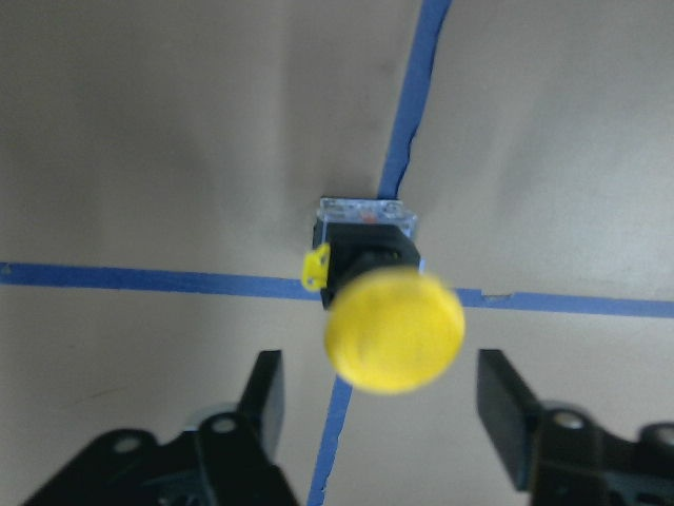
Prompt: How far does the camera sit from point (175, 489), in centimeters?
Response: 9.9 centimeters

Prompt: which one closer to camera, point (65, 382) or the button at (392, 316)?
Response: the button at (392, 316)

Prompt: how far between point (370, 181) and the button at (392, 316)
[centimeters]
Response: 7.4 centimeters

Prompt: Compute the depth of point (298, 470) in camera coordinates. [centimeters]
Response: 26.4 centimeters

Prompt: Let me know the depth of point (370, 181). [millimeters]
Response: 187 millimeters

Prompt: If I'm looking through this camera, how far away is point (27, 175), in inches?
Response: 6.6 inches

